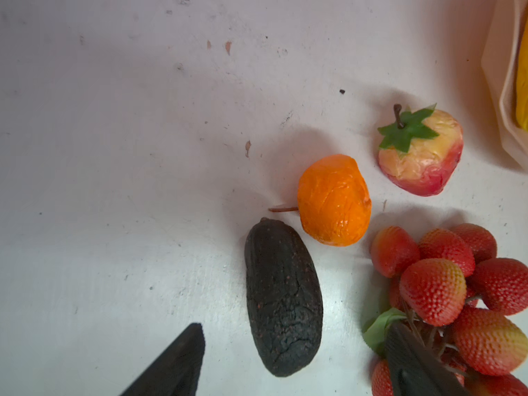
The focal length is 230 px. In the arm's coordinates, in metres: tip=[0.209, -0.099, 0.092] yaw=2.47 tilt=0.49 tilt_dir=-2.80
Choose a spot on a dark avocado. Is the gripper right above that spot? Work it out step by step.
Dark avocado: pixel (282, 296)
Spot straight below the gripper: (268, 294)
Offset right in the picture ≈ 0.009 m
Offset up in the picture ≈ -0.002 m
Picture right, in the arm's axes = (cos(yaw), sin(yaw)) = (cos(2.47), sin(2.47)) = (-0.783, 0.622)
Picture up, in the arm's axes = (-sin(yaw), cos(yaw)) = (-0.622, -0.783)
Move = offset right × picture right + offset up × picture up = 0.009 × (-0.783, 0.622) + (-0.002) × (-0.622, -0.783) = (-0.006, 0.007) m
New position = tip + move = (0.209, -0.099) + (-0.006, 0.007) = (0.203, -0.092) m
Length of the move = √((-0.006)² + 0.007²) = 0.009 m
Lined up (within 0.02 m)? 0.009 < 0.02, so yes
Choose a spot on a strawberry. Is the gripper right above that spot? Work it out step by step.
Strawberry: pixel (422, 155)
Spot straight below the gripper: (268, 294)
Offset right in the picture ≈ 0.101 m
Offset up in the picture ≈ 0.078 m
Picture right, in the arm's axes = (cos(yaw), sin(yaw)) = (cos(2.47), sin(2.47)) = (-0.783, 0.622)
Picture up, in the arm's axes = (-sin(yaw), cos(yaw)) = (-0.622, -0.783)
Move = offset right × picture right + offset up × picture up = 0.101 × (-0.783, 0.622) + 0.078 × (-0.622, -0.783) = (-0.128, 0.002) m
New position = tip + move = (0.209, -0.099) + (-0.128, 0.002) = (0.081, -0.097) m
Length of the move = √((-0.128)² + 0.002²) = 0.128 m
Lined up (within 0.02 m)? 0.128 ≥ 0.02, so no
